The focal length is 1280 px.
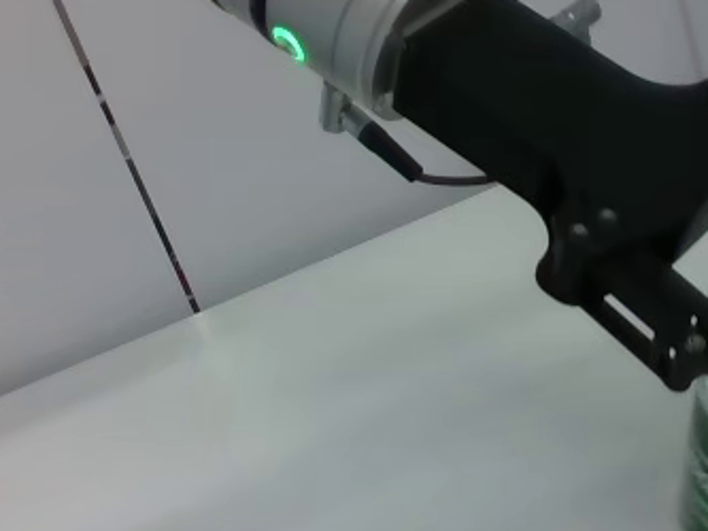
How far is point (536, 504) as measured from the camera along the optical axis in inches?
20.14

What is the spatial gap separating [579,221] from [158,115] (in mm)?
549

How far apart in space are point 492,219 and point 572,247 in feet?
1.698

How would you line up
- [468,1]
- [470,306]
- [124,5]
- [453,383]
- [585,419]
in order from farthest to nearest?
[124,5]
[470,306]
[453,383]
[585,419]
[468,1]

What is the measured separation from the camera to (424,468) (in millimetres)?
568

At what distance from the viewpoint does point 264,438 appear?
0.652 metres

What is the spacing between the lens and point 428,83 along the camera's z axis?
35.2 centimetres

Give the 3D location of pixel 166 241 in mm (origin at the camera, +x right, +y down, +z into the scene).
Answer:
(-122, -16, 863)

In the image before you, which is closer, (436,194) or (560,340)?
(560,340)

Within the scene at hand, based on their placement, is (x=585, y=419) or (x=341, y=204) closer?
(x=585, y=419)

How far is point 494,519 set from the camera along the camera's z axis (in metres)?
0.512

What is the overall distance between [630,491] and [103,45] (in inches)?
18.38

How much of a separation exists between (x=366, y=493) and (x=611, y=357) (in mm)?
136

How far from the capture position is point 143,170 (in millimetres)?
842

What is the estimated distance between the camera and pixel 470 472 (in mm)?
553

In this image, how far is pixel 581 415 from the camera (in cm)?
56.5

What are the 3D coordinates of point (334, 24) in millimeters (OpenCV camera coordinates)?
(-5, -66, 358)

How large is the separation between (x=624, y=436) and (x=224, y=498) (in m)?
0.191

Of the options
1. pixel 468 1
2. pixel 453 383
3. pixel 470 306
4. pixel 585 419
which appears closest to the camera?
pixel 468 1

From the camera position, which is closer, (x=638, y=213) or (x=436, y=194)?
(x=638, y=213)

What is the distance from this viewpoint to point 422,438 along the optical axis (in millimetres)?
594

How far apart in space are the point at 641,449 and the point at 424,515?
94 mm

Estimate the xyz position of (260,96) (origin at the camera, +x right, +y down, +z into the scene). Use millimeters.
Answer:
(-60, -109, 846)
